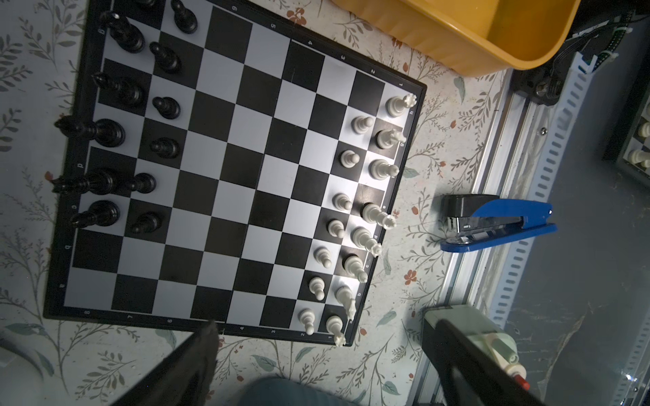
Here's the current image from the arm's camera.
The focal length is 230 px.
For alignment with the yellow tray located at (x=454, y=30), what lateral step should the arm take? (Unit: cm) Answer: right by 10.6 centimeters
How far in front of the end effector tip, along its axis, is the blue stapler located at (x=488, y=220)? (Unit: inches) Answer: 6.7 inches
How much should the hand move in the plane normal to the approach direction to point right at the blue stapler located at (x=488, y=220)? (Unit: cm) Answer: right by 19.8 centimeters, down by 5.1 centimeters
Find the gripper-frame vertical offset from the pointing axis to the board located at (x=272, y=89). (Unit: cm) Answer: up by 8.2 centimeters
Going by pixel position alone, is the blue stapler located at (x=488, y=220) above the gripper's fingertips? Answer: yes
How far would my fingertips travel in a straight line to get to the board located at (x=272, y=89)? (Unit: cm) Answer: 18.7 centimeters
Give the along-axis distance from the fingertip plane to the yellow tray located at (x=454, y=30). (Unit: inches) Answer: 6.2 inches
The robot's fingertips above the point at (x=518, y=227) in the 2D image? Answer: no
